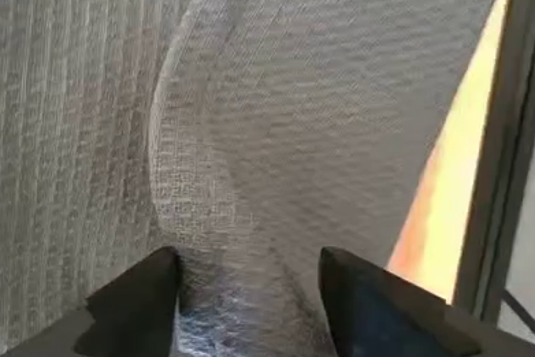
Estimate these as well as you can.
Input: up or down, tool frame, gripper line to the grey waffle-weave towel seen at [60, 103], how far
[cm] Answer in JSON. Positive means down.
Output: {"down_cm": -4}
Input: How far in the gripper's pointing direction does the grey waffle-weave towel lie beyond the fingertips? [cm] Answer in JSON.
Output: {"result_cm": 1}
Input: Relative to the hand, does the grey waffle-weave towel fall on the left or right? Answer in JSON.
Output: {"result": "left"}
